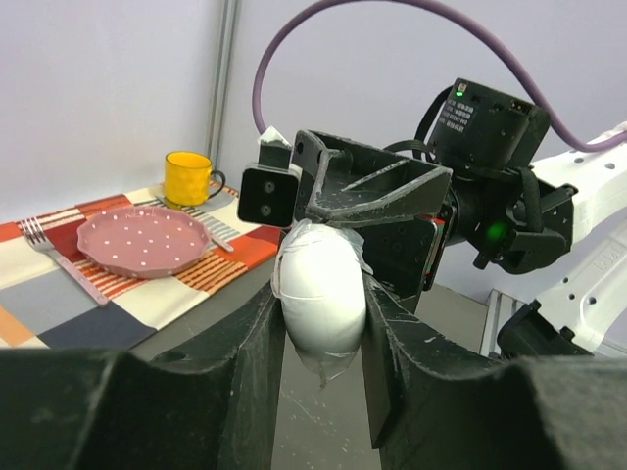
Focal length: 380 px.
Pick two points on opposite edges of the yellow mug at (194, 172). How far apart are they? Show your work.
Actual size ≈ 10.9 cm
Endpoints: (193, 205), (196, 154)
Size in the image = √((196 - 193)² + (205 - 154)²) = 51 px
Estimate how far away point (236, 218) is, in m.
0.77
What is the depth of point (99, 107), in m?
0.67
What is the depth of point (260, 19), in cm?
80.5
